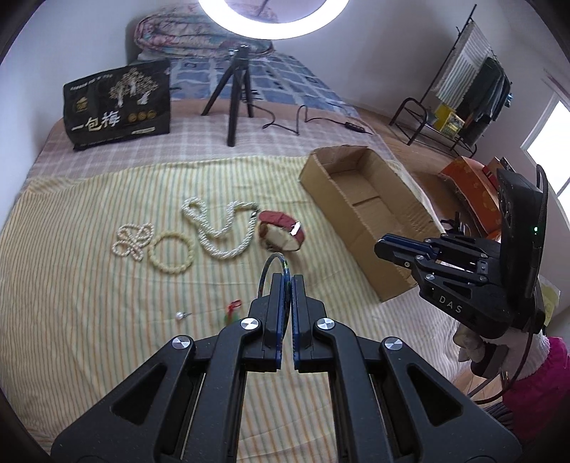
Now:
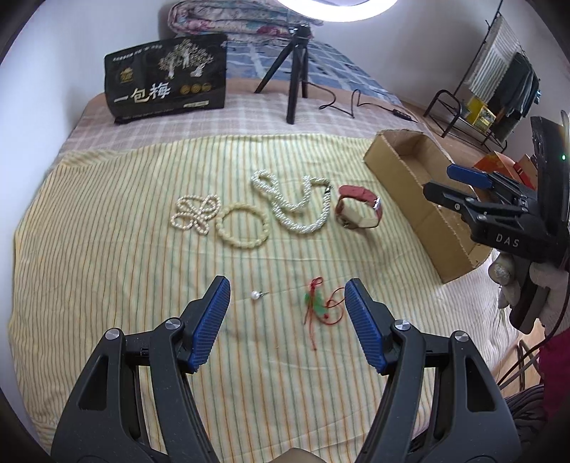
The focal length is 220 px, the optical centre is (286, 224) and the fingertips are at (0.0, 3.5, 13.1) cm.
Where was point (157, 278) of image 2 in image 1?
[102, 299]
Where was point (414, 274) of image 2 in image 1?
[344, 293]
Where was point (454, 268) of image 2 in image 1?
[392, 285]
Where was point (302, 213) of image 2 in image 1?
[225, 238]
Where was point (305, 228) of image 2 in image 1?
[226, 254]
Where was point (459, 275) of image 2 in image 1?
[400, 292]
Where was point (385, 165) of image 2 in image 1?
[318, 185]
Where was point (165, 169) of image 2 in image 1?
[110, 198]
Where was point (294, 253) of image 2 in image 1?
[215, 278]
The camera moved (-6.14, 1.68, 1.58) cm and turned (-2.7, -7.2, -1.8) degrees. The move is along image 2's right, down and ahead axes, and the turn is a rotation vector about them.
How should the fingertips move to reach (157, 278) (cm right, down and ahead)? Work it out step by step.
In image 1: (102, 299)
Lens distortion: too large to triangulate
Estimated depth ≈ 18.8 cm
Right of the camera ≈ -12.8 cm
Down from the camera ≈ 5.3 cm
Offset = (right, down, depth) - fingertips = (-12.8, 5.3, 18.8) - (0.0, 3.5, 13.1) = (-12.8, 1.8, 5.7) cm
Between the fingers? no
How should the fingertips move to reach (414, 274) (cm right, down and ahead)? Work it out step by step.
In image 1: (344, 293)
Lens distortion: too large to triangulate
Estimated depth ≈ 25.2 cm
Right of the camera ≈ 17.1 cm
Down from the camera ≈ 6.6 cm
Offset = (right, down, depth) - fingertips = (17.1, 6.6, 25.2) - (0.0, 3.5, 13.1) = (17.1, 3.1, 12.1) cm
Between the fingers? no
